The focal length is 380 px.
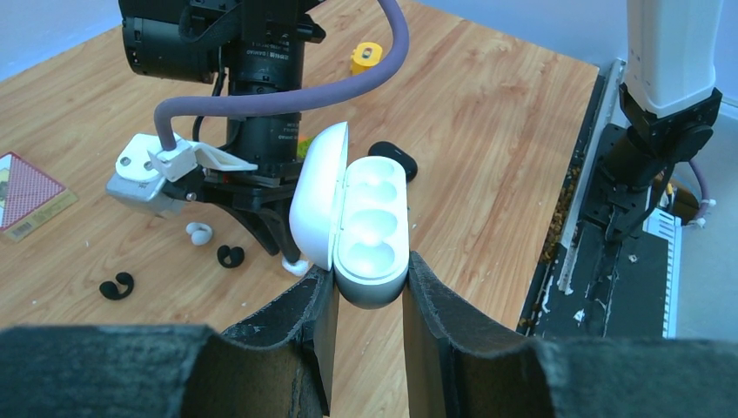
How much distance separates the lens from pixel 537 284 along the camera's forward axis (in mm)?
399

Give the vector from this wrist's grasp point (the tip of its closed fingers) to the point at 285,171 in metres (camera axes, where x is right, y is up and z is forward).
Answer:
(-0.066, 0.048, 0.131)

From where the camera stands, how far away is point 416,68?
599 millimetres

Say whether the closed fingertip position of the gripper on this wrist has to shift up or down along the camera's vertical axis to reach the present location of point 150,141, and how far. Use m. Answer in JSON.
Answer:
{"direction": "up", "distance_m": 0.062}

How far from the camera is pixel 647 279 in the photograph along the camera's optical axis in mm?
407

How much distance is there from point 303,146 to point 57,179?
27.2 cm

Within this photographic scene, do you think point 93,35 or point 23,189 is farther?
point 93,35

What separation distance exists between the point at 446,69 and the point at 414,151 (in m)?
0.20

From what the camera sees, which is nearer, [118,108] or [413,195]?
[413,195]

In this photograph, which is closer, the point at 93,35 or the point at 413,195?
the point at 413,195

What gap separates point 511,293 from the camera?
0.39m

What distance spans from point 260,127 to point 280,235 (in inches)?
3.73

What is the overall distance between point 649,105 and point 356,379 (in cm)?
38.7

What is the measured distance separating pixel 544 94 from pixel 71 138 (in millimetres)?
658

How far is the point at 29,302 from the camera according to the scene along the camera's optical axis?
1.094 feet

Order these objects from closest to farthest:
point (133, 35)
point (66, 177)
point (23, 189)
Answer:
point (133, 35) → point (23, 189) → point (66, 177)

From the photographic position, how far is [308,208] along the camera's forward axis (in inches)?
4.33

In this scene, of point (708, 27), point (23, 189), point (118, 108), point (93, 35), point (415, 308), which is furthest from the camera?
point (93, 35)

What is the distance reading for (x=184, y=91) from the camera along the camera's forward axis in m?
0.51

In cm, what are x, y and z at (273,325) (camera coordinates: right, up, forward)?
(-2.1, -2.3, 7.7)

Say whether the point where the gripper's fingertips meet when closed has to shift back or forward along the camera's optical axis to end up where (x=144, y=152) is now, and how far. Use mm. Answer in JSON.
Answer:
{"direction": "forward", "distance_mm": 80}

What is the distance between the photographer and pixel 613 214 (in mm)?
445

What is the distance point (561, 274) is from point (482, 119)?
0.25 m

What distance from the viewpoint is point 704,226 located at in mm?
463

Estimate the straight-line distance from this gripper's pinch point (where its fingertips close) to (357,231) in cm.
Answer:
2.9

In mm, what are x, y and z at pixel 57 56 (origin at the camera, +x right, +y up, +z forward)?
(-454, 223, 530)

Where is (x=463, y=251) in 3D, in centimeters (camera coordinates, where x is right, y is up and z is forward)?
(9.5, -4.2, 41.0)
